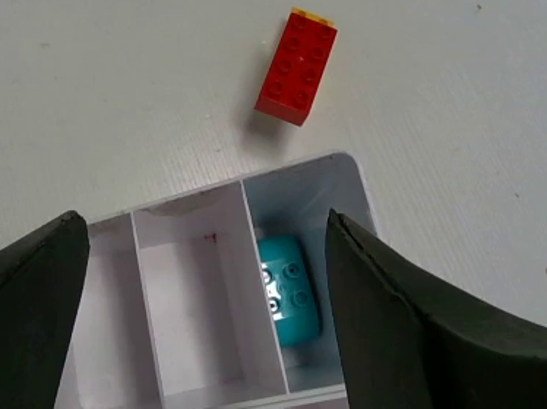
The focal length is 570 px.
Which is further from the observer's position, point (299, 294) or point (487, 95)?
point (487, 95)

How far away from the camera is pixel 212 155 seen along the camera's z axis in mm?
378

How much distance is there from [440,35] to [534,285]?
0.632 feet

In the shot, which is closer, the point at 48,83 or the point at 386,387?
the point at 386,387

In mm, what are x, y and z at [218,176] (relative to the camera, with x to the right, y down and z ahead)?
(-36, -19, 376)

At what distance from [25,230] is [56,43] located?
13.1 centimetres

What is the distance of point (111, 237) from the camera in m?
0.303

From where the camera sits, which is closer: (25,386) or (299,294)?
(25,386)

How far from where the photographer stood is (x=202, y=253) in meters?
0.358

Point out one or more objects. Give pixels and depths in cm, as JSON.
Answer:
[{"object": "binned brick", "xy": [284, 294], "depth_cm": 32.2}]

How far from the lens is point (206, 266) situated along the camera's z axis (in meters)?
0.357

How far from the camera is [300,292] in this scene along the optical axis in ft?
1.059

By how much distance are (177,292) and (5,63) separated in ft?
0.630

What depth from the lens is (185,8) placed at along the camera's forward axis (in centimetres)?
40.2

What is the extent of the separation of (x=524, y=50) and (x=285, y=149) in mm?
212

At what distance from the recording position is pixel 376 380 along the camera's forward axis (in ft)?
0.346

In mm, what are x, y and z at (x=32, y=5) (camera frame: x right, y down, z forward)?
(-168, -140, 380)

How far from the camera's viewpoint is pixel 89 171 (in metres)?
0.359
